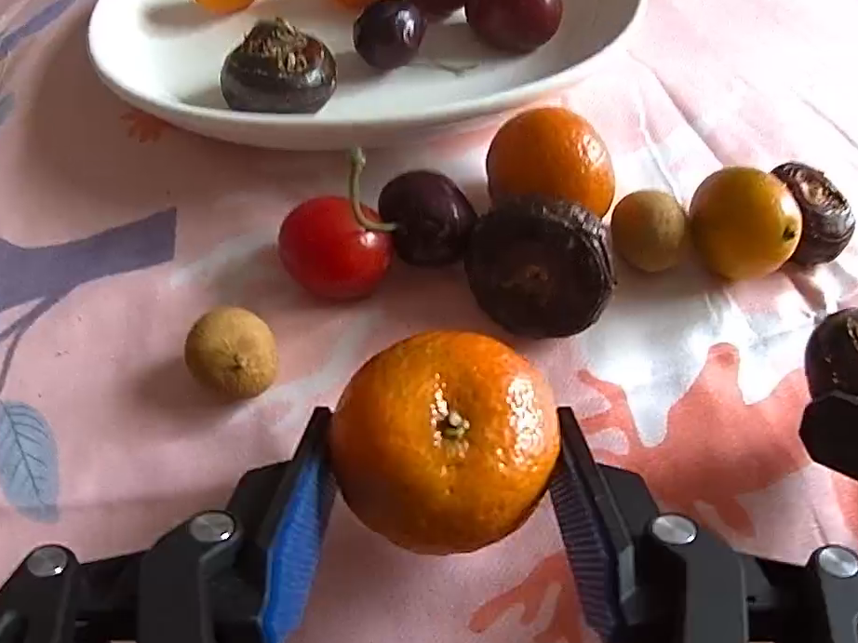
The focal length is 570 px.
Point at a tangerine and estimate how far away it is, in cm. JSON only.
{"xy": [448, 424], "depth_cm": 9.8}
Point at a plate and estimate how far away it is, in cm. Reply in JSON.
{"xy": [158, 50], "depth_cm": 22.6}
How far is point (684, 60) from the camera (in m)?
0.239
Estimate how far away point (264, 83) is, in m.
0.180
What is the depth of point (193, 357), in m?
0.136
